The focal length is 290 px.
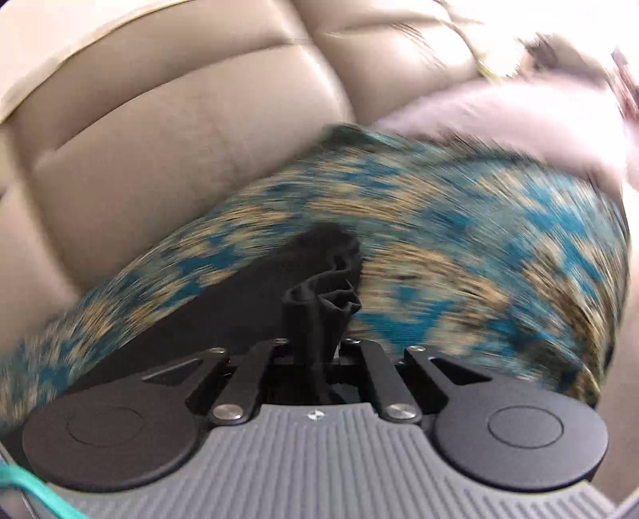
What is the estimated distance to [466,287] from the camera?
179 mm

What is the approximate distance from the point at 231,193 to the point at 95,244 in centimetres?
24.7

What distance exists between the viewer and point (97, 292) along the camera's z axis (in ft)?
1.06

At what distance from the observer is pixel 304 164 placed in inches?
17.43

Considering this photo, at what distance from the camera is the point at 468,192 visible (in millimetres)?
262

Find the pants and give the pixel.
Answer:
(319, 296)

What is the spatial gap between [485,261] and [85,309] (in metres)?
0.43

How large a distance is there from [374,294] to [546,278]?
0.13 m

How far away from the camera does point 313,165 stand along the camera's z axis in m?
0.42

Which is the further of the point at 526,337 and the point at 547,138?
the point at 547,138

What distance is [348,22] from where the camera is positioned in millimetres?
561

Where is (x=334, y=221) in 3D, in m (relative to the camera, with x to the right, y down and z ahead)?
(0.016, -0.030, 0.271)

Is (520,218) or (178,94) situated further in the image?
(178,94)

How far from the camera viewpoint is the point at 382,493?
0.04m

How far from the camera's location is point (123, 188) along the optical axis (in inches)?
15.22

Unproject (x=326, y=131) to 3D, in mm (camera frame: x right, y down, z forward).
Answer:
(20, -238, 546)

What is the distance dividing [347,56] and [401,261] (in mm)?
568

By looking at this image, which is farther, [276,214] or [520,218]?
[276,214]
